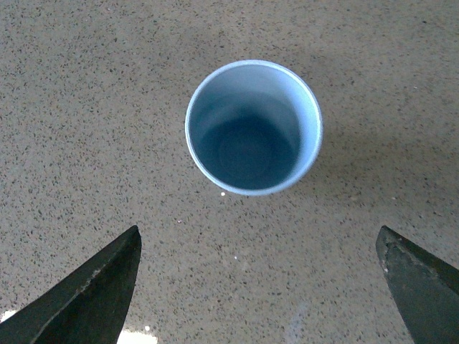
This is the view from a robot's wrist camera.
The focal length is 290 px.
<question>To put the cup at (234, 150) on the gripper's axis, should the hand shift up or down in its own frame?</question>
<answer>down</answer>
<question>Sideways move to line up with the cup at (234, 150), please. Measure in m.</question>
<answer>0.003 m to the left</answer>
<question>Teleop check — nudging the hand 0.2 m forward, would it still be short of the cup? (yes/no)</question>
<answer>no</answer>
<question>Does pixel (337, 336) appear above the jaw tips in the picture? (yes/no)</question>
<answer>no</answer>
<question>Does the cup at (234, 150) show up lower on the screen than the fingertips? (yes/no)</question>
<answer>no</answer>
